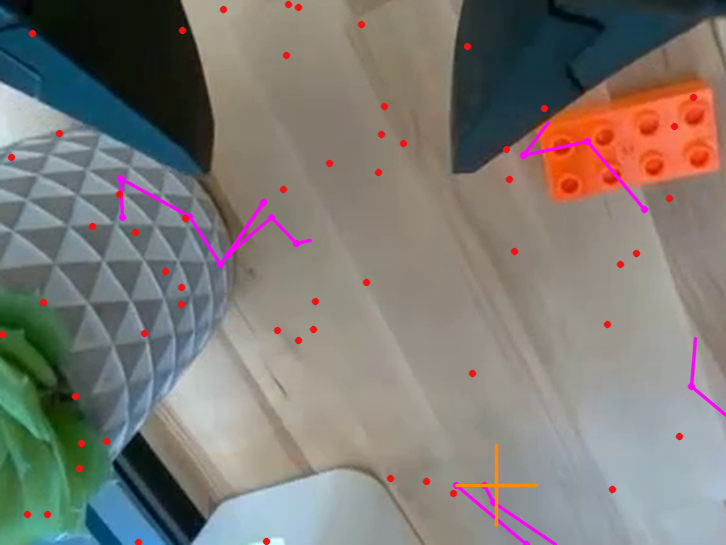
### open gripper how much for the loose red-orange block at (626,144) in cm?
3.4 cm

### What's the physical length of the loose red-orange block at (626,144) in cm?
6.4 cm

